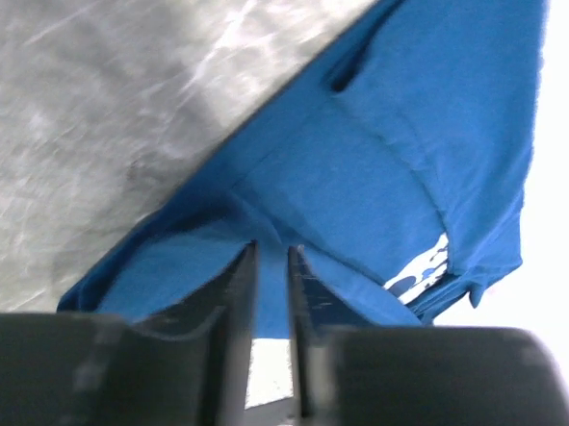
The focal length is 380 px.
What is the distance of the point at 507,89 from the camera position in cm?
20.0

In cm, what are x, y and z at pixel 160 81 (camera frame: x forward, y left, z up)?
(11.4, 3.8, 4.0)

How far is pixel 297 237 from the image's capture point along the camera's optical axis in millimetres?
215

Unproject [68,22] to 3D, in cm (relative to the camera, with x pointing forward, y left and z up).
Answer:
(9.2, 5.3, 4.7)

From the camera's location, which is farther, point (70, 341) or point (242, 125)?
point (242, 125)

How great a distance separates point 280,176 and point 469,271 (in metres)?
0.390

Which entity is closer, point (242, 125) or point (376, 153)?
point (242, 125)

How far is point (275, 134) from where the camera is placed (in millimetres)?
149

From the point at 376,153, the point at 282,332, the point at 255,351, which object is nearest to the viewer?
the point at 376,153

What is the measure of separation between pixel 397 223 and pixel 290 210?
0.111 m

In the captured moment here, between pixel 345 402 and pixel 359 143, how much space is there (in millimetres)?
162

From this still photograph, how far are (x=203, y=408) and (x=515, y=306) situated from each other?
2.567 feet

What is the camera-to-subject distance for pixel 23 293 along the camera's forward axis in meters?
0.152

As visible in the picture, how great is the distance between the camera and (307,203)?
0.197 meters

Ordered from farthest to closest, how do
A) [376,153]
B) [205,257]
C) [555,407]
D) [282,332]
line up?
[282,332] > [376,153] > [205,257] > [555,407]

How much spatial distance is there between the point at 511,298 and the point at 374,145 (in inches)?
25.75

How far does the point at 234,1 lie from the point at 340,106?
0.061 meters

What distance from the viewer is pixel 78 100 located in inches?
4.20

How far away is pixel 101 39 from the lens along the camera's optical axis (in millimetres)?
98

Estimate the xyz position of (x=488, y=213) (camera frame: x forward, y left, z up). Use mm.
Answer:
(327, -179, -1)

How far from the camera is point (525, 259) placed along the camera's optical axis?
0.665 m

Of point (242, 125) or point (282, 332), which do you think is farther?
point (282, 332)

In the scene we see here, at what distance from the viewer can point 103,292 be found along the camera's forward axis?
0.169 metres
